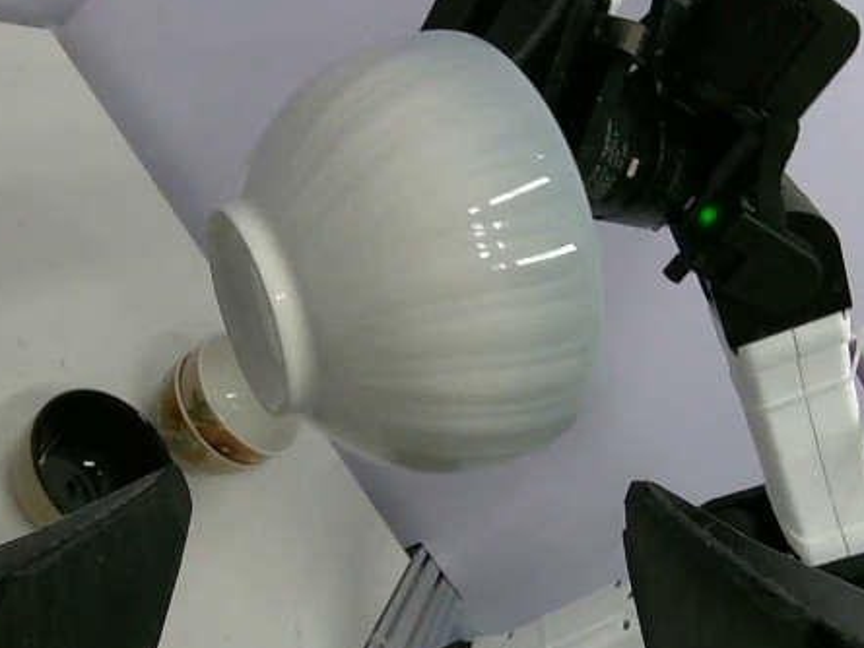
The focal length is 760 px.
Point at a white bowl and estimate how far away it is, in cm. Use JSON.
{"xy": [404, 257], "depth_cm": 15.6}
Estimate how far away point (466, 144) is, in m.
0.155
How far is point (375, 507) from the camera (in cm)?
93.3
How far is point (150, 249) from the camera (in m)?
0.758
